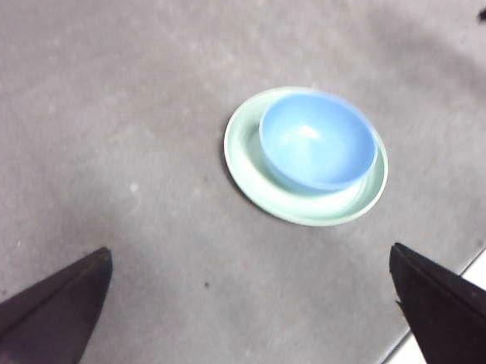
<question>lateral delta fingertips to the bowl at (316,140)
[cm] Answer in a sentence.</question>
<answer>The side offset from the fingertips to the bowl at (316,140) works out to 8.3 cm to the right.</answer>
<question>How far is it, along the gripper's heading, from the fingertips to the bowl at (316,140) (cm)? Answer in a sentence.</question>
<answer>The forward distance from the fingertips along the gripper's axis to the bowl at (316,140) is 36.6 cm.</answer>
